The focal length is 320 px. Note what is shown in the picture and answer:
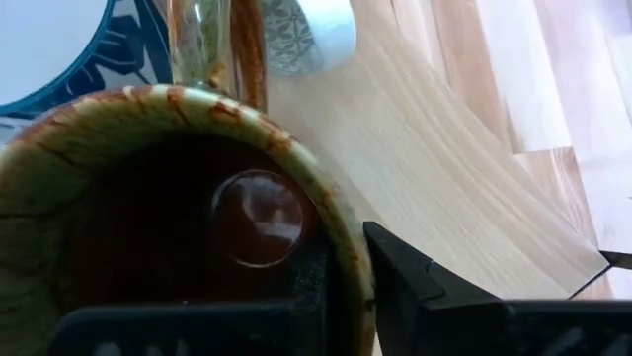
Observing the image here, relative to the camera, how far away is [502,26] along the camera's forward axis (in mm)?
210

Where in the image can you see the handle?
(245, 49)

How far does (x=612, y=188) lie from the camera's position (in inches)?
7.49

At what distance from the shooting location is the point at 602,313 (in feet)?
0.115

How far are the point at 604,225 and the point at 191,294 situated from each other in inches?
8.95

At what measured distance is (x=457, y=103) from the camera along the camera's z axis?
19.8 centimetres

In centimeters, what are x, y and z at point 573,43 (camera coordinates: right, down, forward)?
(16.5, -9.0, 20.5)

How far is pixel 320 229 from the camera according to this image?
3.70 inches

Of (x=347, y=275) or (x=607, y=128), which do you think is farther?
(x=607, y=128)

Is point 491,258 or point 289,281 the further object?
point 491,258

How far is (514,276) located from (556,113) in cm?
10.6

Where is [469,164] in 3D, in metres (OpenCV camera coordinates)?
(0.090, -0.010, 0.192)

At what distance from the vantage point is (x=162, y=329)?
0.117 feet

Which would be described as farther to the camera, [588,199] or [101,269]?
[588,199]

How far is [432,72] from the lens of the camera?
0.200 m

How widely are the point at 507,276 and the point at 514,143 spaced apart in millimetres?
80

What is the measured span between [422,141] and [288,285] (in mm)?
151

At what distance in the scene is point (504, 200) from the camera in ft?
0.618
